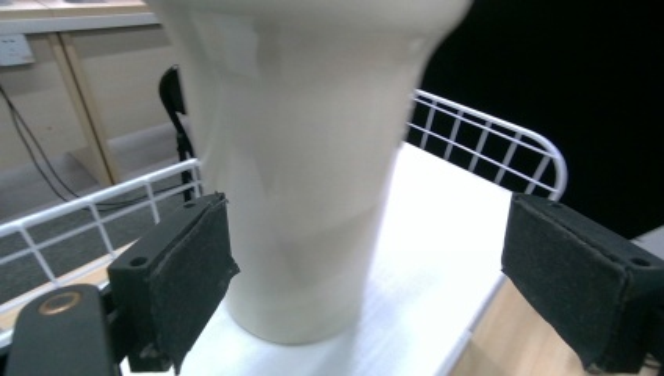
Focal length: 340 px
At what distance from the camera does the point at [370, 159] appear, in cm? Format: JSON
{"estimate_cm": 13.4}
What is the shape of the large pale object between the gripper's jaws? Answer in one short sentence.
It is round like a cylinder, narrower at the base and flaring out towards the top.
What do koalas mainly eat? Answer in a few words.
Mostly eucalyptus leaves
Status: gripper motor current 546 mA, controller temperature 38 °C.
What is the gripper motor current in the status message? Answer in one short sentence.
The gripper motor current is 546 mA.
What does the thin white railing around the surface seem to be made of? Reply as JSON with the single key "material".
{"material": "metal wire"}
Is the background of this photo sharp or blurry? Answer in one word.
Blurry
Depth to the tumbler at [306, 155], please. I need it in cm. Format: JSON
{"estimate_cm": 12.2}
